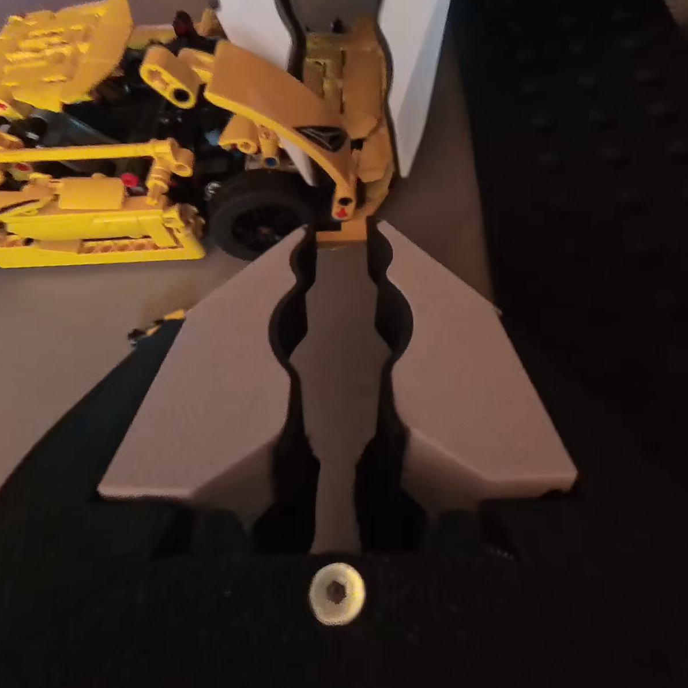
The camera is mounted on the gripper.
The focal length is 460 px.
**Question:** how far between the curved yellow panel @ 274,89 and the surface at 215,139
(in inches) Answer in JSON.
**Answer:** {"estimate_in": 2.0}

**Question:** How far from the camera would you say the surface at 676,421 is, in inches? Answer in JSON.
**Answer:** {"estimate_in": 5.5}

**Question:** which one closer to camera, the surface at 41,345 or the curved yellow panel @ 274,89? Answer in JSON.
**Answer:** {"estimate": "curved yellow panel @ 274,89"}

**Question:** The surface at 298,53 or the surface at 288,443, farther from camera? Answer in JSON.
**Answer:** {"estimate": "surface at 298,53"}

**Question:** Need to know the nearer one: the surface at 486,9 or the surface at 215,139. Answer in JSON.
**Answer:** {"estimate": "surface at 215,139"}

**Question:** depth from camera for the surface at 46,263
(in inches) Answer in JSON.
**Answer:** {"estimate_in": 8.0}

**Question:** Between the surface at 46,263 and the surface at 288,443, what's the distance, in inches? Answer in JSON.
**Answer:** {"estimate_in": 7.4}

